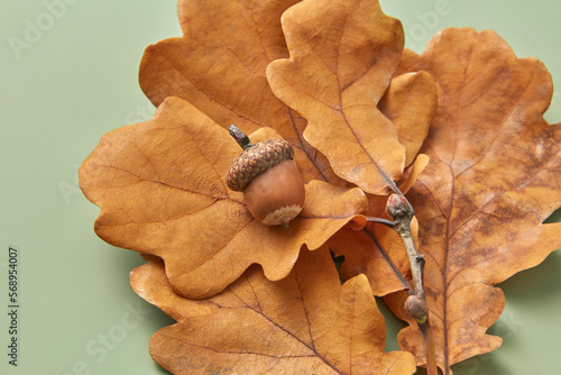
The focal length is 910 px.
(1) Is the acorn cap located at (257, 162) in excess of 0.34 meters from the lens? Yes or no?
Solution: No
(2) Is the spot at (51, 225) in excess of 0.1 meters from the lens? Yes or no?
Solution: Yes
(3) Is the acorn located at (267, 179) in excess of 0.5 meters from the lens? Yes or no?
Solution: No
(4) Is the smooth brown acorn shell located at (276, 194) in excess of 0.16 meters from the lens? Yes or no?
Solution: Yes
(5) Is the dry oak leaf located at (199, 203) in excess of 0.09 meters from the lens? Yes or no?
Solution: Yes
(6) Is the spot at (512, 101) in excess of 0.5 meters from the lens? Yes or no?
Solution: No
